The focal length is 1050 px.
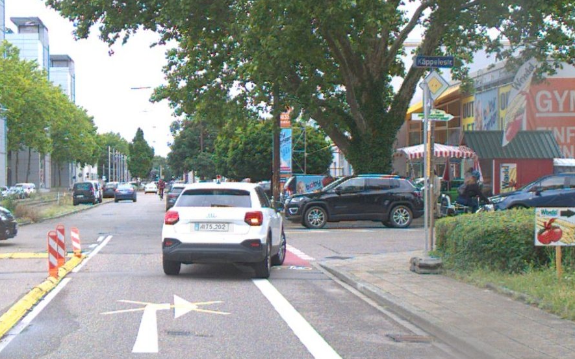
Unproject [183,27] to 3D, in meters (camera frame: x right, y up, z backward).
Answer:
(-4.04, 5.66, -40.72)

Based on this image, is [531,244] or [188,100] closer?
[531,244]

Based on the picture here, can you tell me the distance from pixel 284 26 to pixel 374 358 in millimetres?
30552

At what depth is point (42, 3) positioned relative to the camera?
130 feet

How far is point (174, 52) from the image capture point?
4684 centimetres

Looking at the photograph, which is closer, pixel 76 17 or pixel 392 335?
pixel 392 335

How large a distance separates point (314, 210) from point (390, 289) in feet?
58.3

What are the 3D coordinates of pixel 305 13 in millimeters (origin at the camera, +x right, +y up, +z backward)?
(565, 5190, -34755)

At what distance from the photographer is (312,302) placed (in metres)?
14.3

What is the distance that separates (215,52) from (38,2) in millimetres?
7744

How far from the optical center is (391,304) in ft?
45.6

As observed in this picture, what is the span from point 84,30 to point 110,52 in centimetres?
148

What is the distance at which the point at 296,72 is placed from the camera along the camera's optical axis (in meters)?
41.3

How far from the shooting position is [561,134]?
4678 cm

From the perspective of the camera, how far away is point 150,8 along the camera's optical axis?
3891cm

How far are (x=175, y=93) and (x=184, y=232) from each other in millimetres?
29022

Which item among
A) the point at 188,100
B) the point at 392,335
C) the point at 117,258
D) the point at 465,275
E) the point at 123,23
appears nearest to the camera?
the point at 392,335

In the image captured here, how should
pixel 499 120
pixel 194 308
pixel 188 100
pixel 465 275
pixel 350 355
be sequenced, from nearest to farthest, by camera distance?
1. pixel 350 355
2. pixel 194 308
3. pixel 465 275
4. pixel 188 100
5. pixel 499 120

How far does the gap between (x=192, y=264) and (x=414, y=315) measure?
18.4ft

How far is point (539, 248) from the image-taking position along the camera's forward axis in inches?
664

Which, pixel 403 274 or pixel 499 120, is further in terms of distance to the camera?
pixel 499 120

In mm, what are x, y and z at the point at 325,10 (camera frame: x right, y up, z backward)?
(1186, 5185, -33959)

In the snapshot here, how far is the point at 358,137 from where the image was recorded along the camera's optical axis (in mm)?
40111
